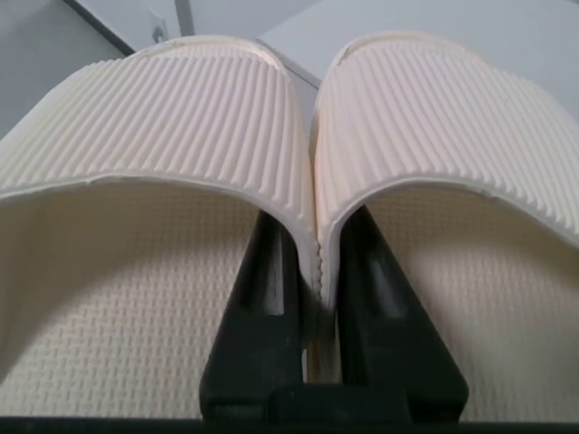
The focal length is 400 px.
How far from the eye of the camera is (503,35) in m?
0.406

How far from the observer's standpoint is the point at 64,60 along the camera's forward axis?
153.7cm

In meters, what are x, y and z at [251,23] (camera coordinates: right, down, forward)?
(-0.084, -0.425, 0.862)

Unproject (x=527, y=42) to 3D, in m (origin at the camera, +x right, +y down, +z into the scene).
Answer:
(0.242, -0.177, 0.403)

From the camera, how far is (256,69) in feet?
0.589

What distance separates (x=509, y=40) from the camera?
40.3 centimetres

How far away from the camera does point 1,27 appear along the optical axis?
63.83 inches

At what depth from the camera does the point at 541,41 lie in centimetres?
40.5

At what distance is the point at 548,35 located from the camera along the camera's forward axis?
1.353 ft

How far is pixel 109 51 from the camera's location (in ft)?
5.098

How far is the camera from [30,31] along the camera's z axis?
1.610 meters
